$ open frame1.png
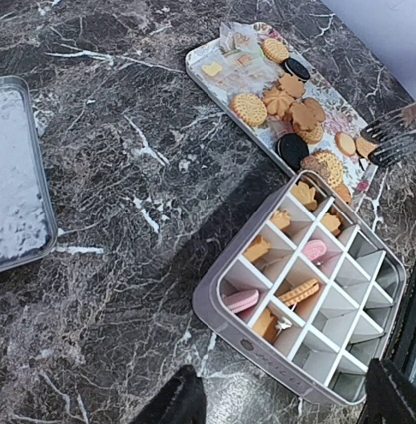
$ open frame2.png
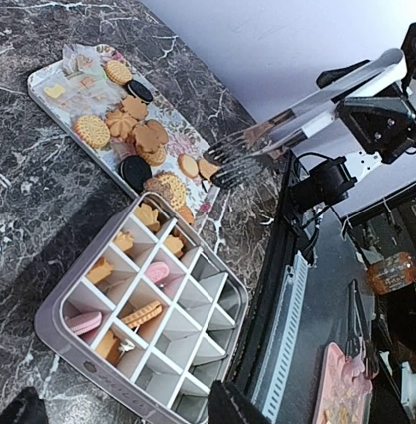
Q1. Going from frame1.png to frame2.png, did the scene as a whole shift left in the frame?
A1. yes

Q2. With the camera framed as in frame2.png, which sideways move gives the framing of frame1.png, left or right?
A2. left

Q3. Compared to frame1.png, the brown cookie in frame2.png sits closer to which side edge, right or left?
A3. left

